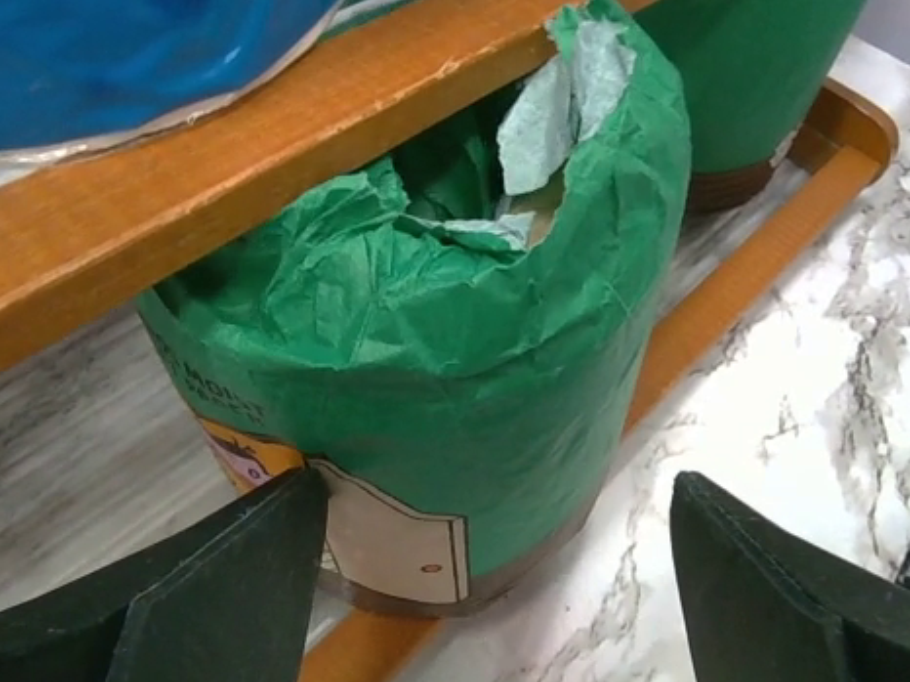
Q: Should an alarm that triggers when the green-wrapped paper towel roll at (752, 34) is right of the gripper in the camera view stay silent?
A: No
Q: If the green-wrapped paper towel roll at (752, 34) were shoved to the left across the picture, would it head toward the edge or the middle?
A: The middle
